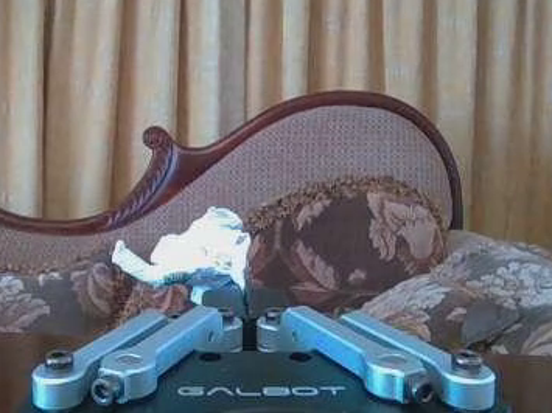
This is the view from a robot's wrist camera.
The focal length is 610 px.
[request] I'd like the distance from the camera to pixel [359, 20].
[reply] Depth: 2162 millimetres.
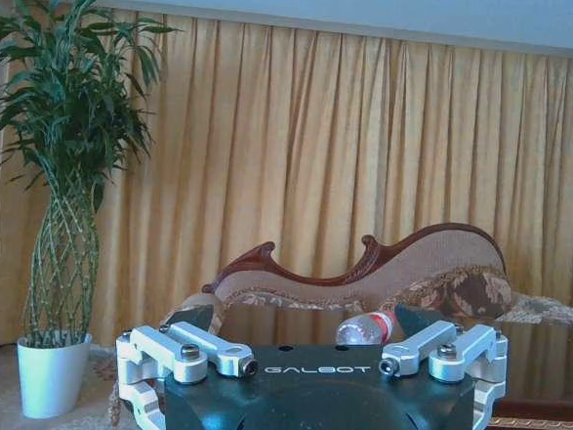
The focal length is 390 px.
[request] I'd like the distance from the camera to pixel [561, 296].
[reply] Depth: 2750 millimetres.
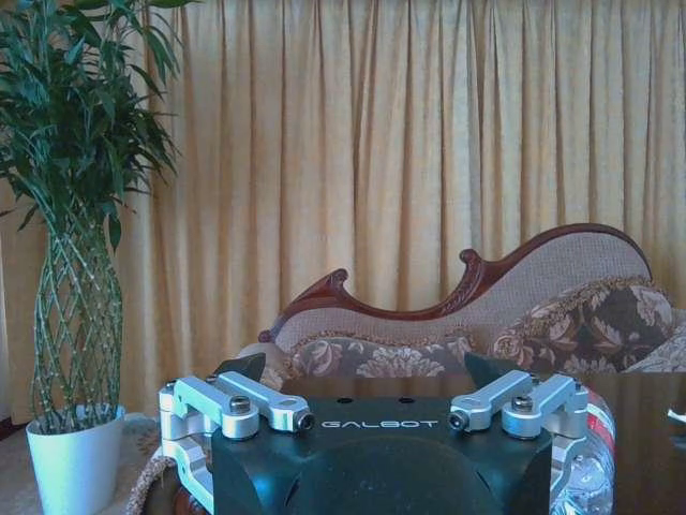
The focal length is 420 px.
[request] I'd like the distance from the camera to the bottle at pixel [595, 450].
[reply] Depth: 304 millimetres.
